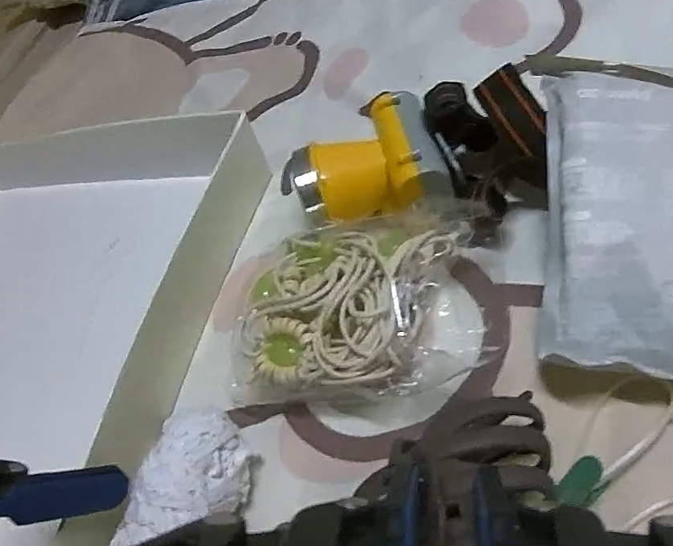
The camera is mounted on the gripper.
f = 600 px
Checking: how far is the spot at pixel (241, 288) from the spot at pixel (99, 13)?
A) 482 mm
B) 260 mm
C) 893 mm
A
What's farther from the viewpoint: the spot at pixel (241, 288) or the spot at pixel (149, 39)?
A) the spot at pixel (149, 39)
B) the spot at pixel (241, 288)
A
Which is the more distant of the spot at pixel (233, 77) and the spot at pixel (198, 434)?
A) the spot at pixel (233, 77)
B) the spot at pixel (198, 434)
A
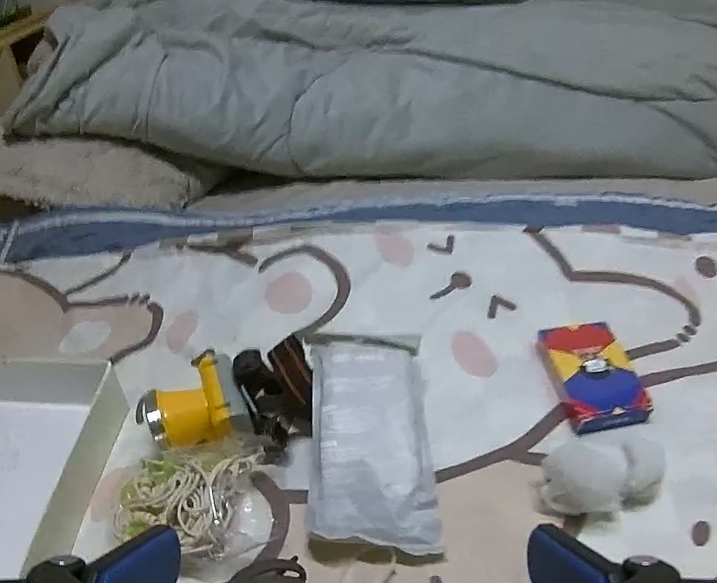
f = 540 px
Checking: how far is the spot at pixel (216, 332) from the spot at pixel (251, 302)?
A) 24 mm
B) 71 mm
C) 122 mm
D) 41 mm
D
What's farther from the viewpoint: the spot at pixel (430, 470) or the spot at pixel (51, 112)?
A) the spot at pixel (51, 112)
B) the spot at pixel (430, 470)
A
Which is the more distant of the spot at pixel (46, 125) and the spot at pixel (517, 393)?
A) the spot at pixel (46, 125)
B) the spot at pixel (517, 393)
A
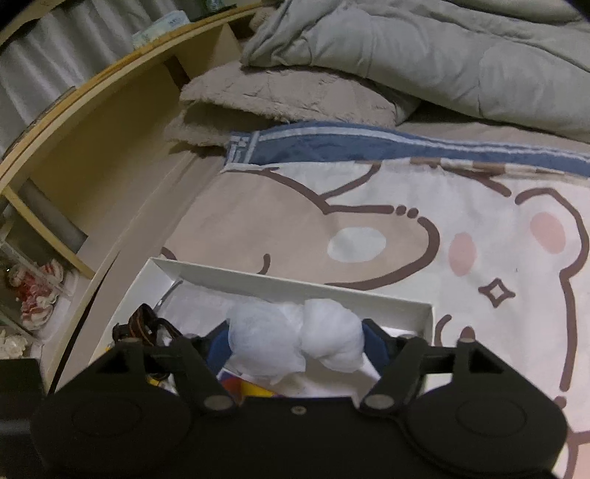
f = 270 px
Checking: how far is the spot at pixel (116, 120) from the spot at pixel (378, 268)?
A) 789 mm
B) 481 mm
C) 1294 mm
D) 2122 mm
A
What's farther from the viewpoint: the spot at pixel (116, 120) or the spot at pixel (378, 268)?
A) the spot at pixel (116, 120)
B) the spot at pixel (378, 268)
A
Which is the more distant of the spot at pixel (99, 354) and the spot at pixel (512, 349)?
A) the spot at pixel (512, 349)
B) the spot at pixel (99, 354)
B
